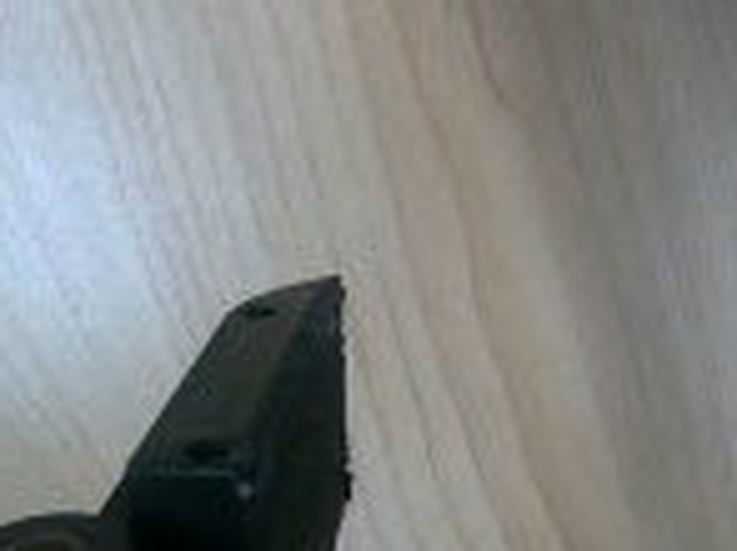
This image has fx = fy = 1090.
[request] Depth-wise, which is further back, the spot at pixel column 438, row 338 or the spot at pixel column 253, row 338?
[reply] the spot at pixel column 438, row 338
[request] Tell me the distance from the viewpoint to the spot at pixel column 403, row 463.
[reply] 24.8 centimetres
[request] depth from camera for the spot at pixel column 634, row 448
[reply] 24.8 centimetres
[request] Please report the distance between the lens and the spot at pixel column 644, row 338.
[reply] 24.3 centimetres
